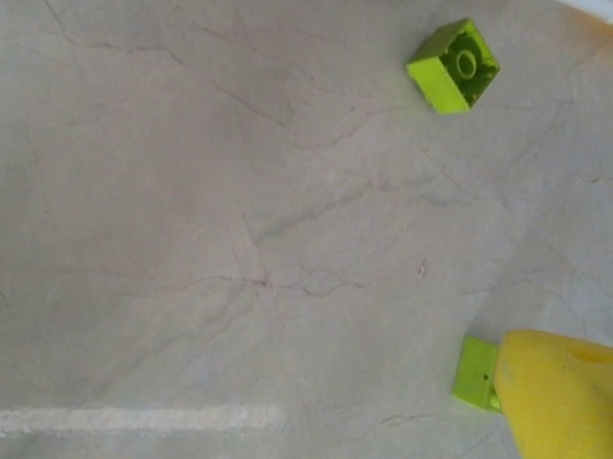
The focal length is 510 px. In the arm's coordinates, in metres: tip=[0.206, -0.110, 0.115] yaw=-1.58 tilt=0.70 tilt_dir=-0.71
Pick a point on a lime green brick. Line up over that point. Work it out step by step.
Lime green brick: pixel (453, 67)
Going straight down, the gripper lands at: (107, 283)
Offset right in the image: about 0.153 m
Offset up in the image: about 0.090 m
Image right, in the arm's axes = (cos(yaw), sin(yaw)) = (cos(-1.58), sin(-1.58)) = (-0.009, -1.000)
Image up, in the arm's axes = (-sin(yaw), cos(yaw)) = (1.000, -0.009)
Move = offset right * image right + offset up * image up = 0.153 * (-0.009, -1.000) + 0.090 * (1.000, -0.009) = (0.089, -0.154) m
Goal = tip + move = (0.206, -0.110) + (0.089, -0.154) = (0.295, -0.264) m
Distance to move = sqrt(0.089^2 + (-0.154)^2) = 0.178 m
Lined up to begin with (within 0.02 m)? 0.178 >= 0.02, so no
